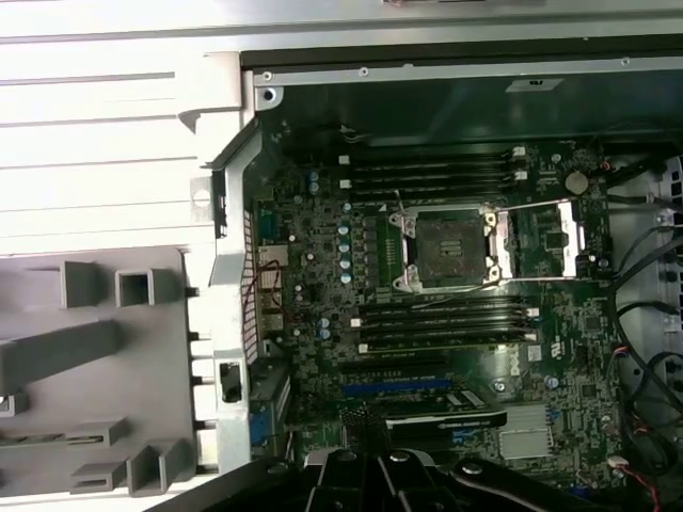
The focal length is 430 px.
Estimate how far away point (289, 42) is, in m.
0.388
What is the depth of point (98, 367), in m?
0.370
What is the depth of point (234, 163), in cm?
22.9
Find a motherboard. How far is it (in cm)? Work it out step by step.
Position in the image: (430, 292)
Opposite edges: (428, 151), (442, 463)
Size in pixels = √((442 - 428)² + (463 - 151)²) = 312 px
Physical size ≈ 26.8 cm
Distance from the camera = focal length · physical size / size in pixels = 430 · 26.8 / 312 = 36.9 cm
